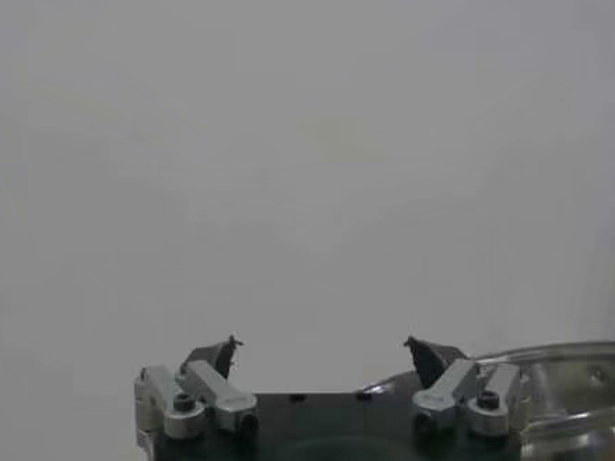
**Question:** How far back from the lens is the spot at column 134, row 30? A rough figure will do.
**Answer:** approximately 700 mm

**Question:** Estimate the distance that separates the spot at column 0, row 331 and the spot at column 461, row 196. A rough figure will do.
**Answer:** approximately 728 mm

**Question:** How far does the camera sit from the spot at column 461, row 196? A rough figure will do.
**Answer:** approximately 787 mm

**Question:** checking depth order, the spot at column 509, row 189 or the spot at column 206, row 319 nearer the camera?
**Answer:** the spot at column 206, row 319

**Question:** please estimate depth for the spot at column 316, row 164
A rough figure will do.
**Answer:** approximately 736 mm

